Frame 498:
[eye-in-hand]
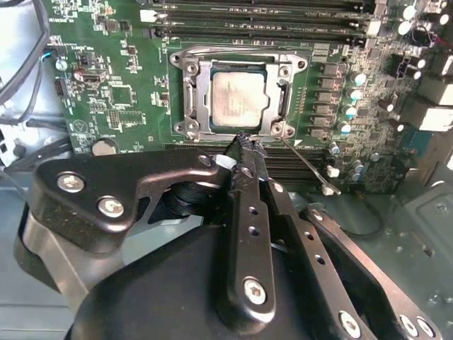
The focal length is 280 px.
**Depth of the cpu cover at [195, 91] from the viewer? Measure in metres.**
around 0.216 m

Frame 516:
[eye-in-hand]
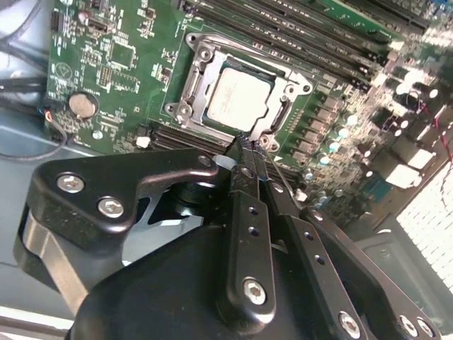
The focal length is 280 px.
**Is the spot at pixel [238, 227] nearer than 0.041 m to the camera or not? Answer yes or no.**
no

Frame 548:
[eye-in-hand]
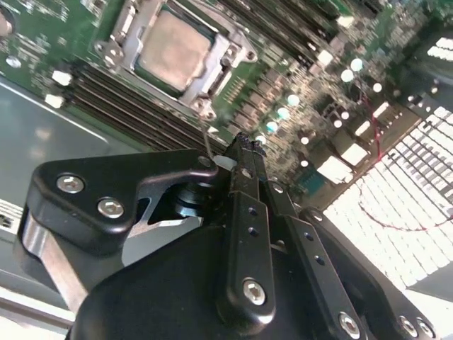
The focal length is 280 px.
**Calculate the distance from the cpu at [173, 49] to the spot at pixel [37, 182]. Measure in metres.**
around 0.156 m

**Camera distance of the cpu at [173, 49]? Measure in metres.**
around 0.195 m

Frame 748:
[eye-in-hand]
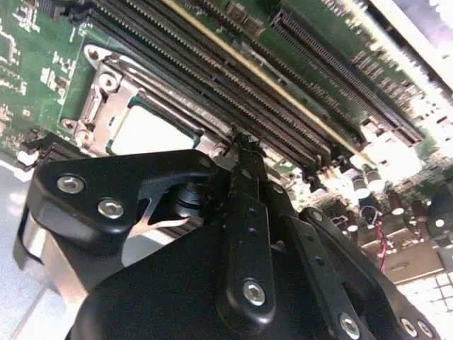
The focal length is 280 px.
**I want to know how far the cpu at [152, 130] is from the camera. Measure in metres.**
around 0.155 m

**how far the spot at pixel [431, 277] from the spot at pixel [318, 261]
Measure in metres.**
around 0.118 m

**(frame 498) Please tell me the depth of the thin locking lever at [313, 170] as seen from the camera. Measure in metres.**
around 0.251 m

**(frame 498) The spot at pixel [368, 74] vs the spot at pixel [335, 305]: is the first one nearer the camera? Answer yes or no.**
no

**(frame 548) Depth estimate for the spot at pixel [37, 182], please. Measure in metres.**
around 0.066 m

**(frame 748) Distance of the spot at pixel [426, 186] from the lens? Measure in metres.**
around 0.160 m

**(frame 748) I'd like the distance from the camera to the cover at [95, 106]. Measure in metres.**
around 0.152 m

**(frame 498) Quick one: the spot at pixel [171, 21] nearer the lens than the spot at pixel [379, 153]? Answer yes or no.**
yes

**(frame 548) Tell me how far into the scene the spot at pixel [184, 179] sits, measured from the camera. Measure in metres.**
around 0.100 m

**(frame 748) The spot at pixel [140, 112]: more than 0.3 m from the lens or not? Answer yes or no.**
no

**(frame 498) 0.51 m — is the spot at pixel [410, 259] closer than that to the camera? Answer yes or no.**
yes

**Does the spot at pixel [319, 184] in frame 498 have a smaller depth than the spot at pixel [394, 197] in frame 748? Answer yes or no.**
no

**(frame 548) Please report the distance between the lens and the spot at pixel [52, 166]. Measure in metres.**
around 0.072 m

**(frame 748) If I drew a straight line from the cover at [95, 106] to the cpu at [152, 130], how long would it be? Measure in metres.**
around 0.033 m

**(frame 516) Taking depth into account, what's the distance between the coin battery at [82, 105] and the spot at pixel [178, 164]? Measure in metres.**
around 0.163 m

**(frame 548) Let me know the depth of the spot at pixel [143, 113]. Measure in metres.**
around 0.228 m

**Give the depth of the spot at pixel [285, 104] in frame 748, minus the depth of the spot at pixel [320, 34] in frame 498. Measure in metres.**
-0.063 m

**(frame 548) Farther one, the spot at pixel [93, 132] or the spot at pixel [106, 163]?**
the spot at pixel [93, 132]

